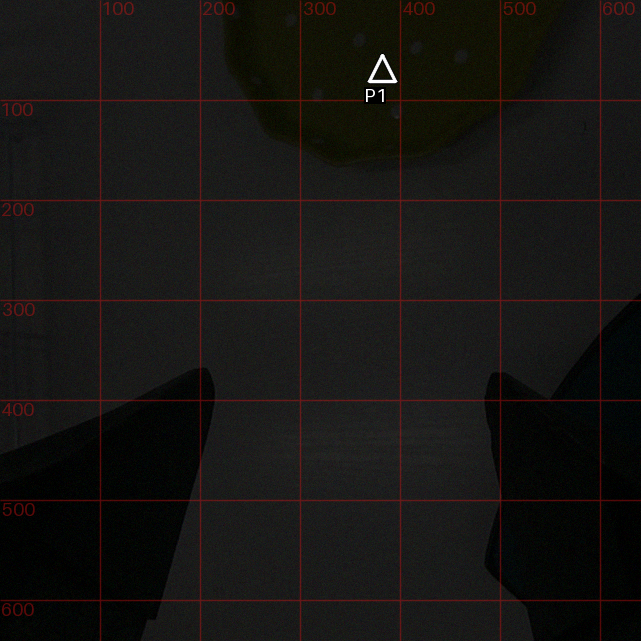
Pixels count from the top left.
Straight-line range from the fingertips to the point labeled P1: 21 centimetres.
